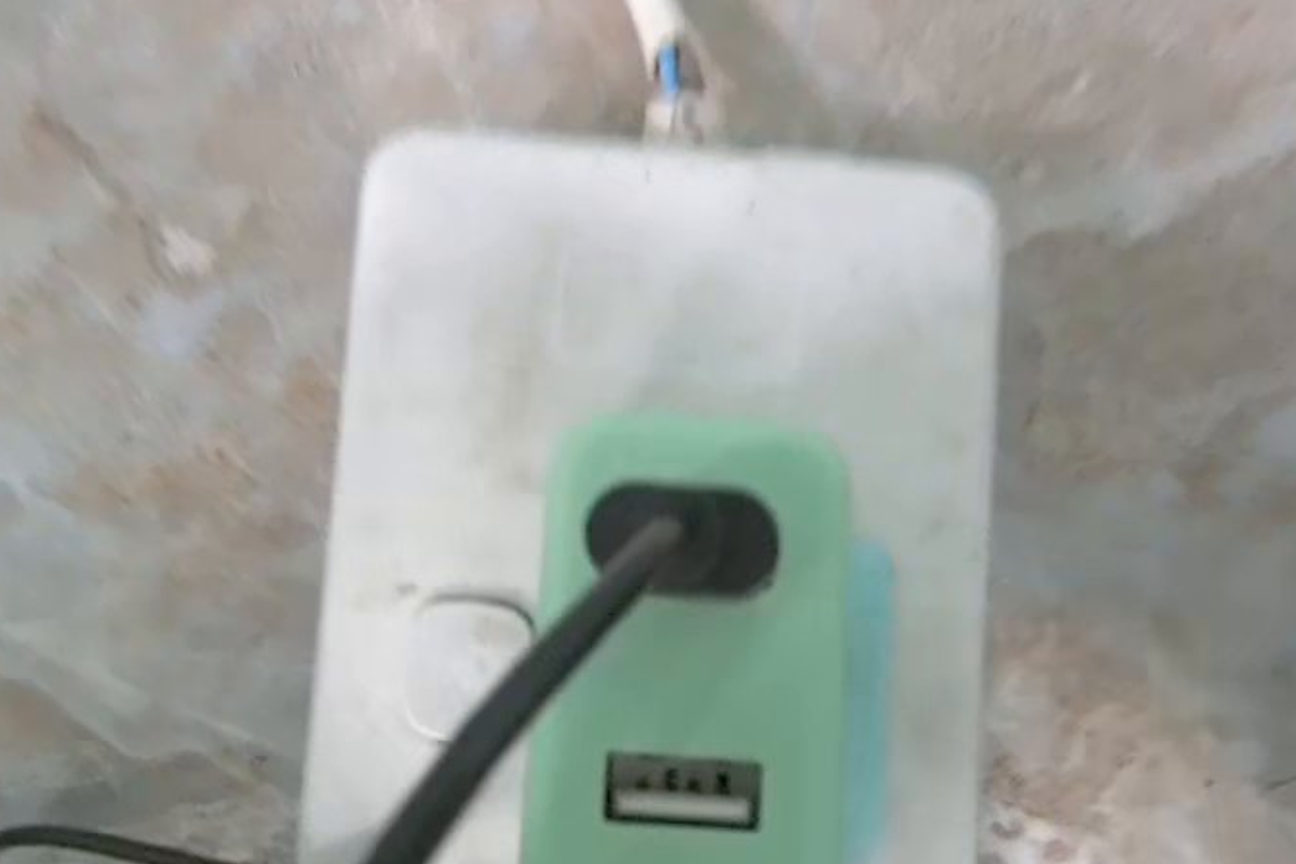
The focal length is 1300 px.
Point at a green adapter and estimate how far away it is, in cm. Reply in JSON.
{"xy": [687, 747], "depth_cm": 10.3}
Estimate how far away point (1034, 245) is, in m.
0.19
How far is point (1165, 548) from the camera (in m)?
0.18
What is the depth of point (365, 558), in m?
0.15
